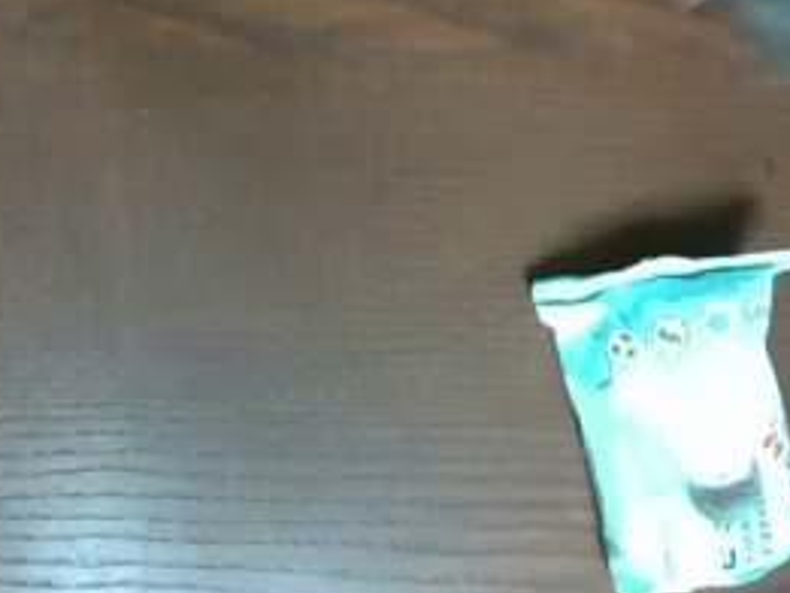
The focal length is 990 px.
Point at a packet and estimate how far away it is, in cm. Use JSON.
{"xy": [709, 491], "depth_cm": 31.9}
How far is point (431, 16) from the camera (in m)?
0.317
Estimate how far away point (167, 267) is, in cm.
30.9
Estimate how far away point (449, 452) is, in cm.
32.6
